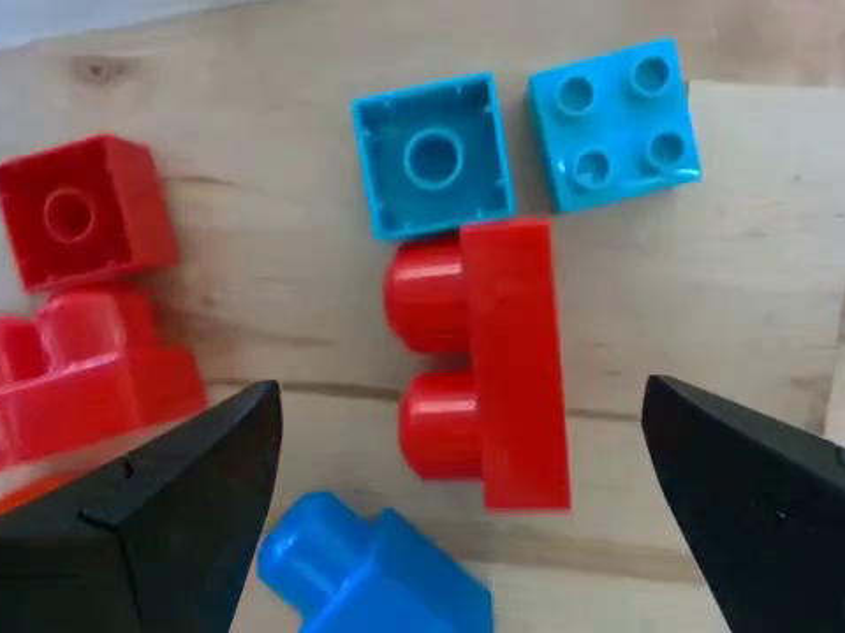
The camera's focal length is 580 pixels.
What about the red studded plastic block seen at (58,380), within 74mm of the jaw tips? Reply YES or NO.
NO
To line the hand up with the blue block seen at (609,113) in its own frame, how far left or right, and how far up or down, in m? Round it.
right: 0.03m, then up: 0.05m
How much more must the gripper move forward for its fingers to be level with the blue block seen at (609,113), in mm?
37mm
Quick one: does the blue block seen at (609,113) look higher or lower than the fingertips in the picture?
higher
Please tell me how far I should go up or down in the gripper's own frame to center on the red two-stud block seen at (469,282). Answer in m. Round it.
up: 0.02m
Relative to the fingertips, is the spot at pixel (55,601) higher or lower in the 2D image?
lower
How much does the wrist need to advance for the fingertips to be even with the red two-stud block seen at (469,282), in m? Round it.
0.02m
